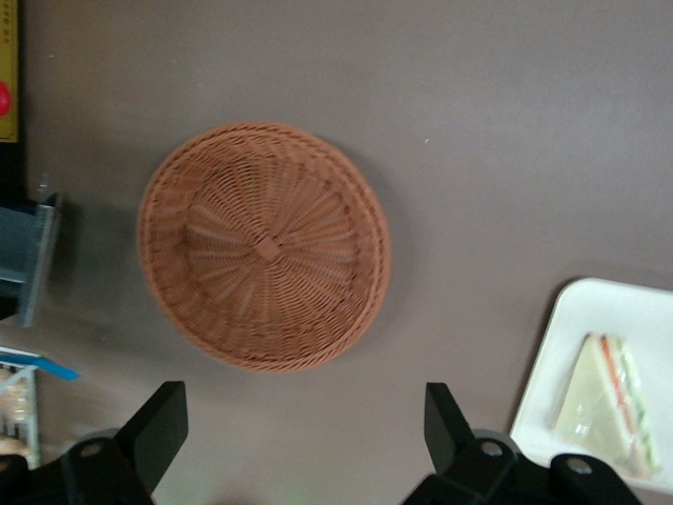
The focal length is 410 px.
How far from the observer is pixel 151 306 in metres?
0.559

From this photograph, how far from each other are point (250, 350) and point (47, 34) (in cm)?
44.1

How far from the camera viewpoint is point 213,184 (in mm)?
484

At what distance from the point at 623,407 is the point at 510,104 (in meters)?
0.405

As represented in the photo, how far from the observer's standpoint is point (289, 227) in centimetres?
48.4

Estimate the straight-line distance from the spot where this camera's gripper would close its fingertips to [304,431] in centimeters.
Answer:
47.2

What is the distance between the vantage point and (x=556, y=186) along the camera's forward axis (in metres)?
0.455

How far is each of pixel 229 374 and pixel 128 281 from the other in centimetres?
18.8

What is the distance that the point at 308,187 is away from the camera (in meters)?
0.470

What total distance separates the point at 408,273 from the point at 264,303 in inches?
7.32

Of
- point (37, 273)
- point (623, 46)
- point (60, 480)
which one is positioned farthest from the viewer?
point (37, 273)

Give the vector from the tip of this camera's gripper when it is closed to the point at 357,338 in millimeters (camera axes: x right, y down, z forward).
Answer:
(33, 41, 309)

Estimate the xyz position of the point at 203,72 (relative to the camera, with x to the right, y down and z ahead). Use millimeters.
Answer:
(-155, -212, 463)

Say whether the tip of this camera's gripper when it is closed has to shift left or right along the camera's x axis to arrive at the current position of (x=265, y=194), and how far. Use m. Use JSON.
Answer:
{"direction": "left", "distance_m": 0.075}

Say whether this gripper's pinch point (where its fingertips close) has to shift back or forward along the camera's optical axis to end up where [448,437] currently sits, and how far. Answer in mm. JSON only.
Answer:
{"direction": "back", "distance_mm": 49}

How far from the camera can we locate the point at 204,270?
1.700ft

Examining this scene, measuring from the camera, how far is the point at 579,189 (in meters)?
0.453

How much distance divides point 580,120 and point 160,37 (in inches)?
18.61

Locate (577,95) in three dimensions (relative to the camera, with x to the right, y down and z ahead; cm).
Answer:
(25.1, -17.1, 42.7)

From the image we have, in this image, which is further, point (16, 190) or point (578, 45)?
point (16, 190)

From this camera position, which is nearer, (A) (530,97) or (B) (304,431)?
(A) (530,97)

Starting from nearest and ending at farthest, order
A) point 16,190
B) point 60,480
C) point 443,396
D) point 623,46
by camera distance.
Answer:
point 60,480 → point 443,396 → point 623,46 → point 16,190

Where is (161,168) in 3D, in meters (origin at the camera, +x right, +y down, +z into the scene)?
(-0.194, -0.097, 0.443)

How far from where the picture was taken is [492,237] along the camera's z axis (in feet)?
1.570

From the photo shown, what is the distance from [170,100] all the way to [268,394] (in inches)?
15.88

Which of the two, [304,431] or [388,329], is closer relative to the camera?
[388,329]

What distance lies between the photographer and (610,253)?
46.8 centimetres
